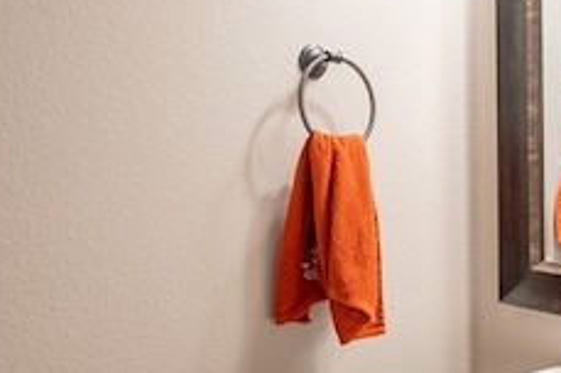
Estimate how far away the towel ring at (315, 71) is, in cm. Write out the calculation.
Opposite edges: (312, 44), (312, 132)
Actual size ≈ 15.3 cm
Apparent size = 132 − 44 = 88 px
Focal length ≈ 680 px
Depth = focal length × actual size ÷ apparent size = 680 × 15.3 ÷ 88 = 118.2 cm
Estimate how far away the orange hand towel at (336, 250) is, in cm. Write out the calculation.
Opposite edges: (340, 133), (340, 343)
Actual size ≈ 34.4 cm
Apparent size = 343 − 133 = 210 px
Depth = focal length × actual size ÷ apparent size = 680 × 34.4 ÷ 210 = 111.4 cm
